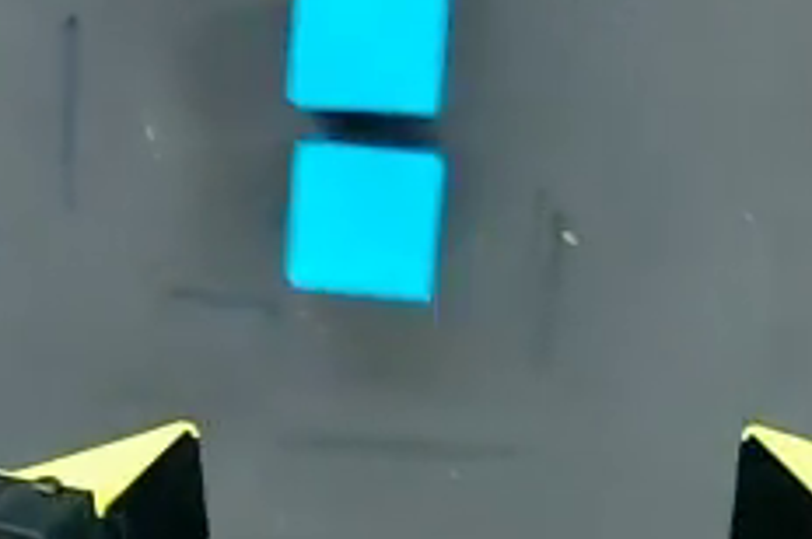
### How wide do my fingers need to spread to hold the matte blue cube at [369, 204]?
3.1 centimetres.

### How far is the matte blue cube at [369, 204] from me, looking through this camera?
15.0 centimetres.

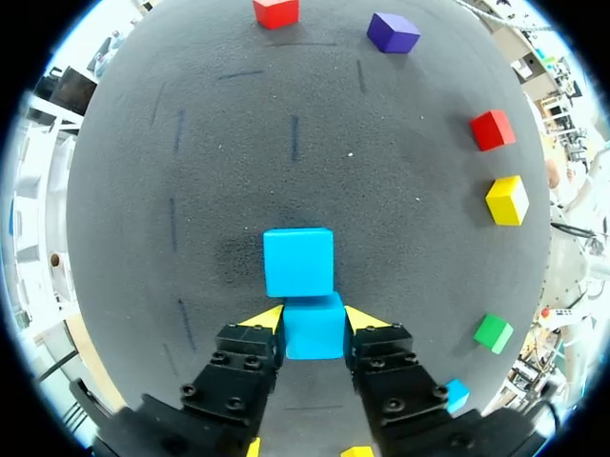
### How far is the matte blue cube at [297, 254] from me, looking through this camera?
8.6 centimetres.

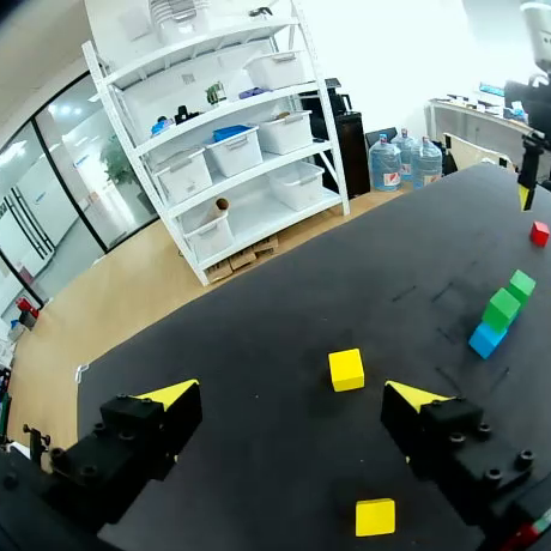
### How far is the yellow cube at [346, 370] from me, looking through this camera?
21.9 centimetres.

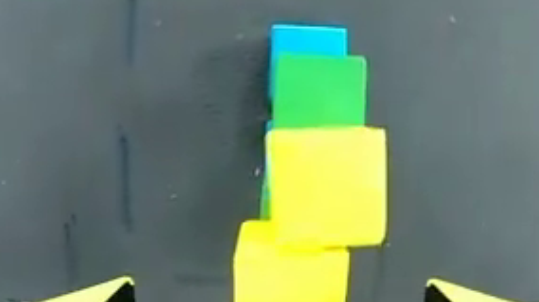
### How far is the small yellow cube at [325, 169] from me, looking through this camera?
10.0 centimetres.

